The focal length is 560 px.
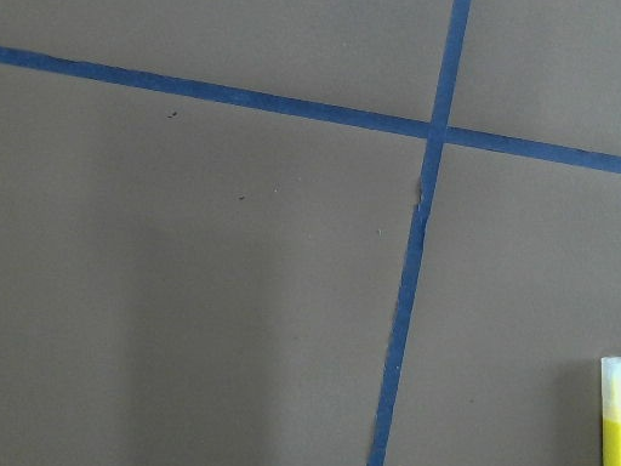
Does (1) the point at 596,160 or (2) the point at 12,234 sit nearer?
(1) the point at 596,160

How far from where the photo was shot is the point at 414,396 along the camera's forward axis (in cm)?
34.7

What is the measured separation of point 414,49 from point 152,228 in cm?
19.3

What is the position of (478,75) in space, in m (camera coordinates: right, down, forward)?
(0.102, -0.095, 0.331)

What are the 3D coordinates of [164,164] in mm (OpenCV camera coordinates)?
(-89, -42, 346)

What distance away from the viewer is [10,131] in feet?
1.149

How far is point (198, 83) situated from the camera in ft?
1.119

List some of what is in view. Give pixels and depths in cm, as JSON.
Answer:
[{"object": "yellow pen", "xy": [615, 443], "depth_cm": 32.8}]

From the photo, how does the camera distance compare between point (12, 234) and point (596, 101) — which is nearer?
point (596, 101)

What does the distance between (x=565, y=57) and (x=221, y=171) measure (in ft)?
0.723

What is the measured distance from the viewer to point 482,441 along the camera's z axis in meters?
0.346

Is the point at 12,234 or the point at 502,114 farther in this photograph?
the point at 12,234

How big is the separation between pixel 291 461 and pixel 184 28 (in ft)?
0.896

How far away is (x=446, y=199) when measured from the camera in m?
0.338

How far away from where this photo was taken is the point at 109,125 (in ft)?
1.136

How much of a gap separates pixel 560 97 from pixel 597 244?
92mm

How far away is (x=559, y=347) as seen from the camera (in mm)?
340

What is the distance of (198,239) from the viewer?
0.348 metres
